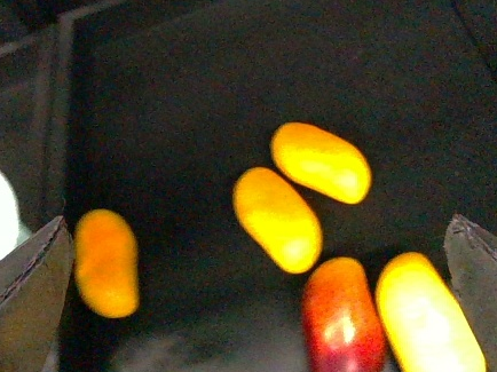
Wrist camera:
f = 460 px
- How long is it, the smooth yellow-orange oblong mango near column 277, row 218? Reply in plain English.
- That's around 11.4 centimeters.
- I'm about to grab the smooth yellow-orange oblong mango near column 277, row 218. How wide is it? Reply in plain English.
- It's about 6.4 centimeters across.
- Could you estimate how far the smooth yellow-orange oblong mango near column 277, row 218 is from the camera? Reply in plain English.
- 44.8 centimeters.
